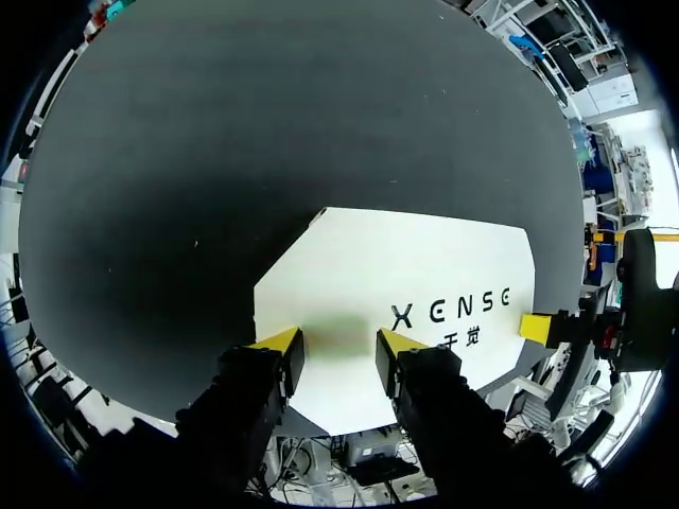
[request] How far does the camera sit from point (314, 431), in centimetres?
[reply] About 15.8 centimetres from the camera.
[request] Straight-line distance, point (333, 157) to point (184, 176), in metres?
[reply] roughly 0.115 metres
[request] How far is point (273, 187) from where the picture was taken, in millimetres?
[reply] Maybe 147 millimetres.
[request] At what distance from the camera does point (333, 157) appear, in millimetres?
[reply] 156 millimetres, roughly.
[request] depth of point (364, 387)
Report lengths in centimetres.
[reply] About 13.4 centimetres from the camera.
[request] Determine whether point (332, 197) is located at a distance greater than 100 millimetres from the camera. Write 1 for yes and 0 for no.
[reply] 1
